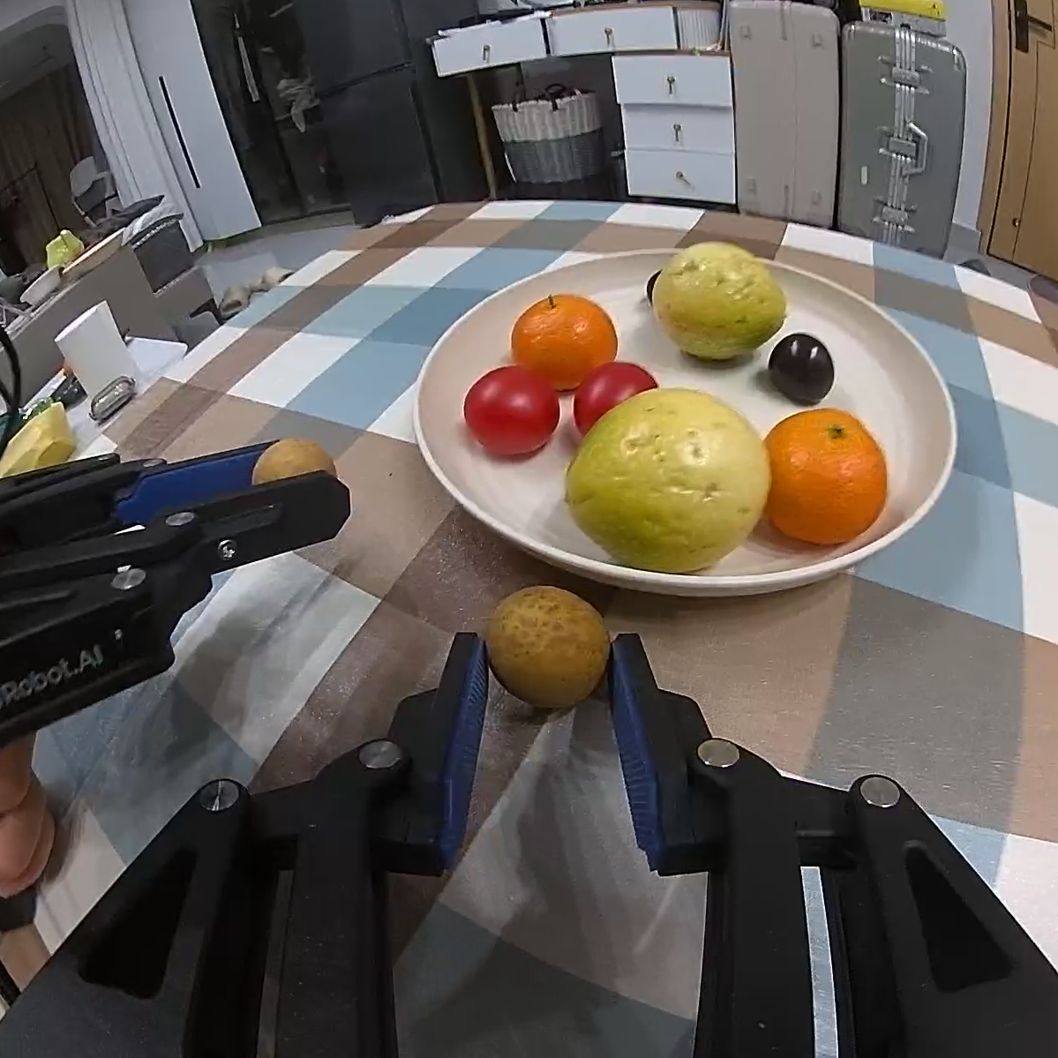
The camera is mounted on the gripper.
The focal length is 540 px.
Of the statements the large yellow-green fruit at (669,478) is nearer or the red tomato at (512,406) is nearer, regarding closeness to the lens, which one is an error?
the red tomato is nearer
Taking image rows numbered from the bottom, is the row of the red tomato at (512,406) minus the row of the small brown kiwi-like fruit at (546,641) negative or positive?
positive
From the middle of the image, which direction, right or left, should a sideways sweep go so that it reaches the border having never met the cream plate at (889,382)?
left
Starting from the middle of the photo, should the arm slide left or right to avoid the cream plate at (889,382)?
left
